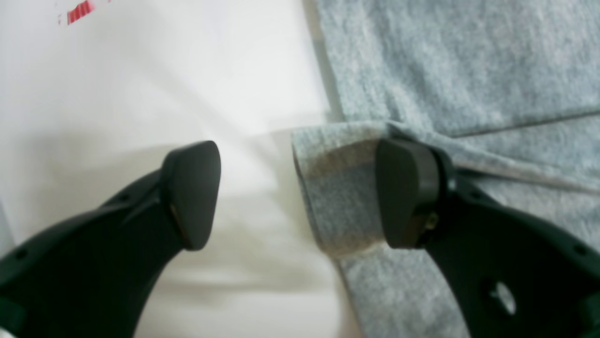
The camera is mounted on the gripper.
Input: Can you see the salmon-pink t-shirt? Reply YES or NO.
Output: NO
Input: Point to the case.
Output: not in this picture
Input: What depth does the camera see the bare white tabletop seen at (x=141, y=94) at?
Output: 18.3 cm
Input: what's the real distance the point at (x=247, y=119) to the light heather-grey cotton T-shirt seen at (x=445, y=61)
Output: 11.5 cm
